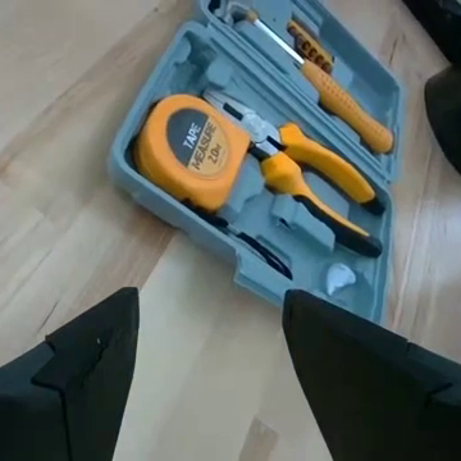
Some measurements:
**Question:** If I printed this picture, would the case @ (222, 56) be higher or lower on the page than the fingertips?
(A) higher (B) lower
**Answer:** (A)

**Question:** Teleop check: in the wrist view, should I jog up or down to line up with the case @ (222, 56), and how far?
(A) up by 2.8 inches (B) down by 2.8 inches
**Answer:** (A)

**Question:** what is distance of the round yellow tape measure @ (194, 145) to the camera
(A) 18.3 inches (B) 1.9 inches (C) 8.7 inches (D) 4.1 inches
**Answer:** (C)

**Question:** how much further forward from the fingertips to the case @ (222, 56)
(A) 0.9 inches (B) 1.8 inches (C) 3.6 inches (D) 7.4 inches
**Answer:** (D)

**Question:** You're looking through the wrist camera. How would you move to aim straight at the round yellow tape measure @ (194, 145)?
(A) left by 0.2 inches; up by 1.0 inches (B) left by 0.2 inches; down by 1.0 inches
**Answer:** (A)

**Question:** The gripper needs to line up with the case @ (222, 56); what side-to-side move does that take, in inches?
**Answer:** Right by 0.6 inches.

